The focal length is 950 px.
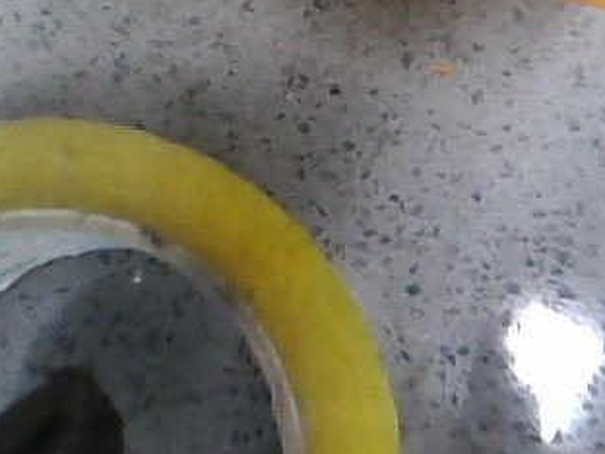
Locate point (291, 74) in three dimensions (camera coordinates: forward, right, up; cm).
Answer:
(20.3, -0.2, 3.2)

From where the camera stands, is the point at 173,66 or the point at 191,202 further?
the point at 173,66

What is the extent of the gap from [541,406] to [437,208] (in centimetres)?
4.6

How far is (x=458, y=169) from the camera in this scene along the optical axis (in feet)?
0.65

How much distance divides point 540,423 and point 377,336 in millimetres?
38

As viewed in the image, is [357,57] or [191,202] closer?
[191,202]

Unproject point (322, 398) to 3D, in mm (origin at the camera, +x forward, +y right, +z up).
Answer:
(148, 3, -27)

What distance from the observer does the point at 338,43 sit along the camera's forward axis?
203 mm

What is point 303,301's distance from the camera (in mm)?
150

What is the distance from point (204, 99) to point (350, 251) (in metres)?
0.04

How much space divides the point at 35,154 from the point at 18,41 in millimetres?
61

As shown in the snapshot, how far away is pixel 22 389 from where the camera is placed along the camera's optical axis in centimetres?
20.1

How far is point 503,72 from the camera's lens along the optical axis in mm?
201

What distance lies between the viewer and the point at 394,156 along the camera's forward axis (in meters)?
0.20

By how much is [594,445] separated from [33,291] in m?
0.12

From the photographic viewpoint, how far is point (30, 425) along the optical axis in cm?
10.0

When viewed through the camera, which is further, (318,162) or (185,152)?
(318,162)

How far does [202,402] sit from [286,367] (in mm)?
54

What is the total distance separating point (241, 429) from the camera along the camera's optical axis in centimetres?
19.6

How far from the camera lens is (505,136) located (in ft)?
0.65

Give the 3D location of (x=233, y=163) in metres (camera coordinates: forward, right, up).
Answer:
(0.202, -0.014, 0.013)
